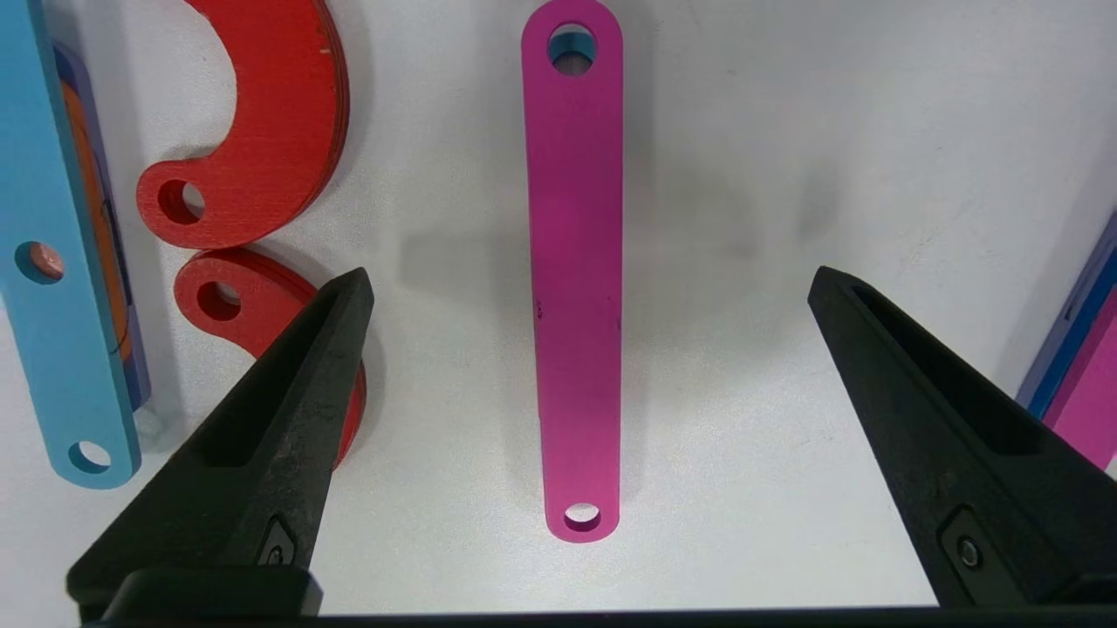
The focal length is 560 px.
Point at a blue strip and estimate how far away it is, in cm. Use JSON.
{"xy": [53, 261], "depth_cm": 12.4}
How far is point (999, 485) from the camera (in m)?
0.069
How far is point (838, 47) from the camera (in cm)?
11.9
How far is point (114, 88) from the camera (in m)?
0.119
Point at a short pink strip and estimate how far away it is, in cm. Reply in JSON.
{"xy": [576, 280], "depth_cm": 12.8}
